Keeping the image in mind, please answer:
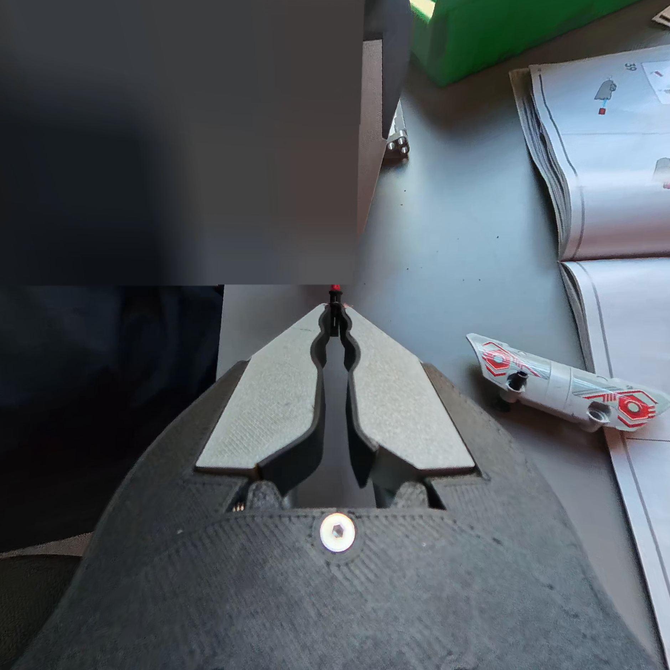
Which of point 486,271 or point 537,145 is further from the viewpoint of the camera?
point 537,145

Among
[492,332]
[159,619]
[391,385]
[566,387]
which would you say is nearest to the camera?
[159,619]

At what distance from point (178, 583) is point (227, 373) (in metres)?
0.054

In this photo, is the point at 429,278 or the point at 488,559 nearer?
the point at 488,559

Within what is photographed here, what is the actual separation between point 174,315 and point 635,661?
0.290 m

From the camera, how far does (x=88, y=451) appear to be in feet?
0.713

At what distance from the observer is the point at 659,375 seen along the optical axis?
131 millimetres

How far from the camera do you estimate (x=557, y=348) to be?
0.150 metres

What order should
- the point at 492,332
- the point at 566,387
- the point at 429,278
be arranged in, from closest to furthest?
the point at 566,387
the point at 492,332
the point at 429,278

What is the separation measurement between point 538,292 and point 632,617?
142 millimetres

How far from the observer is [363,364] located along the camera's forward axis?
9.5 cm

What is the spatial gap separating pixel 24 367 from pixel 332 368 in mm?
175

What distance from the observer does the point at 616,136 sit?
0.586ft

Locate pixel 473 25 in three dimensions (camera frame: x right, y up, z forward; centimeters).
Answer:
(10.3, 23.0, 21.3)

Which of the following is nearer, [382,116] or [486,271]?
[382,116]

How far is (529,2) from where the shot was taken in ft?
0.704

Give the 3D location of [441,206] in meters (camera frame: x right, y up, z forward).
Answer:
(0.075, 0.090, 0.201)

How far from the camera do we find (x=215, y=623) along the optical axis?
0.040 m

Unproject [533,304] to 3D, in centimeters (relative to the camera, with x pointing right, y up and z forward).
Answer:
(11.3, 1.7, 16.1)

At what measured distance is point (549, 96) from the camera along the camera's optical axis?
21.2cm

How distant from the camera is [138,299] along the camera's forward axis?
0.233 metres

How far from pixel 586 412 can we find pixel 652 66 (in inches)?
10.92

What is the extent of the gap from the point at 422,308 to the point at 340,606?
6.02 inches
